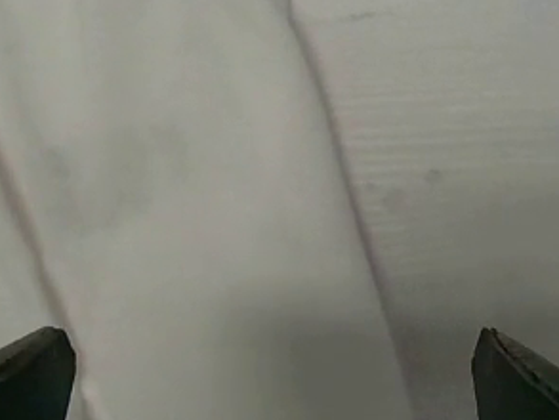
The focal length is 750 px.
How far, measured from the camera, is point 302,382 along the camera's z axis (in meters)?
0.25

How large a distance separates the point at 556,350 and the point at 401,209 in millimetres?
66

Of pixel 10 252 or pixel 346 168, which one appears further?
pixel 10 252

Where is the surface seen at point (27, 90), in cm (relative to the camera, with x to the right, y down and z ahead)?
(-8.2, -3.8, 24.9)

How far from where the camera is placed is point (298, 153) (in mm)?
233

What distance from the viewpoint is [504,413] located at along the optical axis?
4.96 inches

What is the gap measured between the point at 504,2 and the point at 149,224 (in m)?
0.13

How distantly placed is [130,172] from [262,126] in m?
0.05

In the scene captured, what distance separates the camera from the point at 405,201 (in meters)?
0.23

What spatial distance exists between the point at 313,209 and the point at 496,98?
0.210 feet

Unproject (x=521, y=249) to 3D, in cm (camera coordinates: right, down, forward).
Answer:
(7.4, 1.2, 22.5)

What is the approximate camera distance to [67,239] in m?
0.26

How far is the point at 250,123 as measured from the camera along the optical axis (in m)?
0.23

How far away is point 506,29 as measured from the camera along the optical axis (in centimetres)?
21.2

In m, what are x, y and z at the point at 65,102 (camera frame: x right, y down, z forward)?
(-0.069, -0.034, 0.247)

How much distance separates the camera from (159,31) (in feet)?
0.77

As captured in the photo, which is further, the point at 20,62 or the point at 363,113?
the point at 20,62

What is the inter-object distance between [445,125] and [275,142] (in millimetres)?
52

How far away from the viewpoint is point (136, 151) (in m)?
0.24

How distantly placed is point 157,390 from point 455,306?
0.359 feet

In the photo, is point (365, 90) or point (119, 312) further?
point (119, 312)
